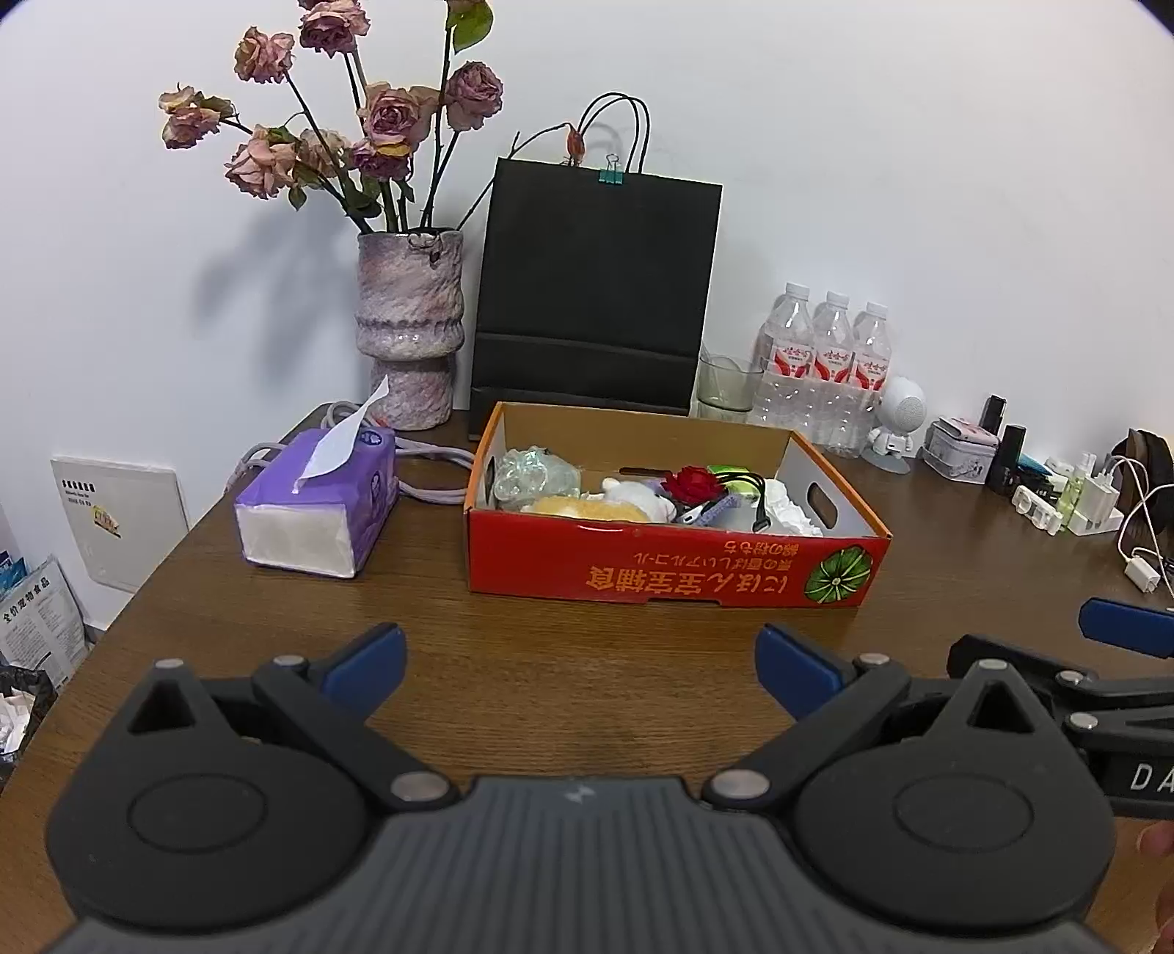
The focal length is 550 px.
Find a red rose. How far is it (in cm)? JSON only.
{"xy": [694, 481], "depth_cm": 50.3}
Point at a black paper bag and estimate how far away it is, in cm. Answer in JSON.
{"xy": [595, 287], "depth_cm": 58.4}
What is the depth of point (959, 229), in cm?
61.9
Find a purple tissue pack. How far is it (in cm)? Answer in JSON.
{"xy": [320, 507], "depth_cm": 36.6}
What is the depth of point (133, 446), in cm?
77.9
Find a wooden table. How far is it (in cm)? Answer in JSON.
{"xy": [573, 661], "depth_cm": 35.4}
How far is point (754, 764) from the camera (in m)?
0.06
